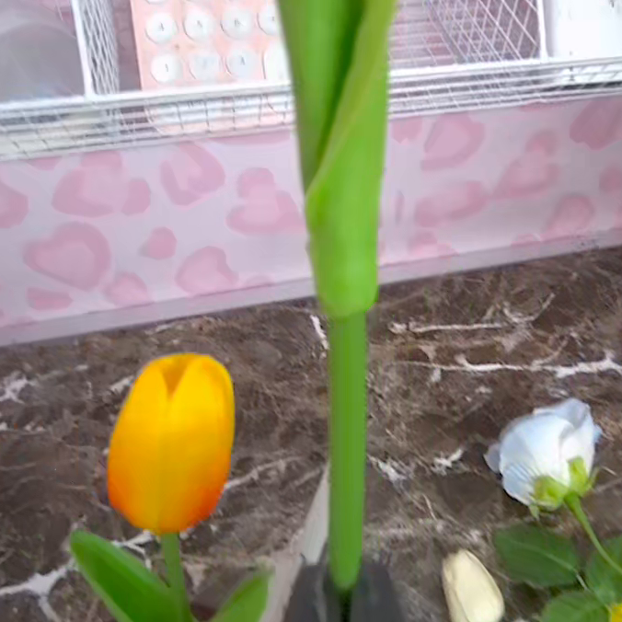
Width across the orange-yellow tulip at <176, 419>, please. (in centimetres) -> Probably around 3.0 cm.
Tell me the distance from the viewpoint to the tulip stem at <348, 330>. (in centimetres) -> Maybe 7.5 cm.
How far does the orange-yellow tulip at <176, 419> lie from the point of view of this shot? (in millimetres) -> 156 mm, roughly.
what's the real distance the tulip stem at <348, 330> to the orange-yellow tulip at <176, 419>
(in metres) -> Close to 0.096 m.
